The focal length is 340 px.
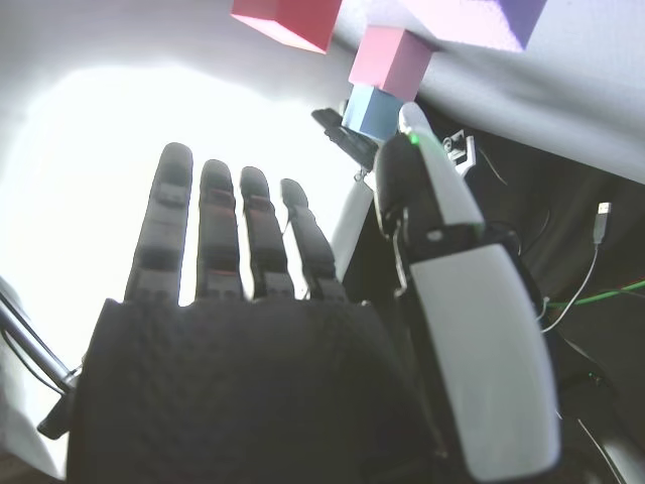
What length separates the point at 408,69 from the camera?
1.275 feet

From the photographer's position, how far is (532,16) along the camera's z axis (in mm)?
157

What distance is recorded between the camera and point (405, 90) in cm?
40.4
